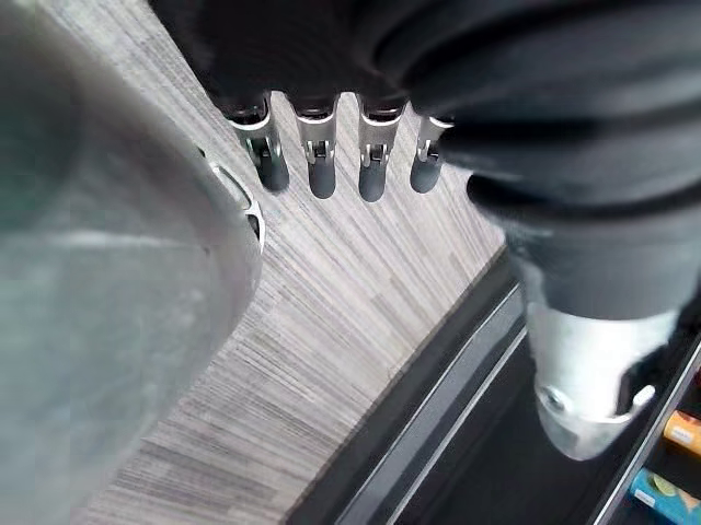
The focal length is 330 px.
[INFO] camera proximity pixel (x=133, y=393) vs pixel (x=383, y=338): pixel (x=133, y=393)
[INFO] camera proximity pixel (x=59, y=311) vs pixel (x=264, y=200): pixel (x=59, y=311)
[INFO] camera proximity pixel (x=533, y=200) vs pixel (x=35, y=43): pixel (x=533, y=200)
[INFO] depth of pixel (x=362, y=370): 85.6 cm
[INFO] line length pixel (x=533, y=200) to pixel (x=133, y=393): 13.6 cm
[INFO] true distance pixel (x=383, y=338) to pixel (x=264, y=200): 45.9 cm
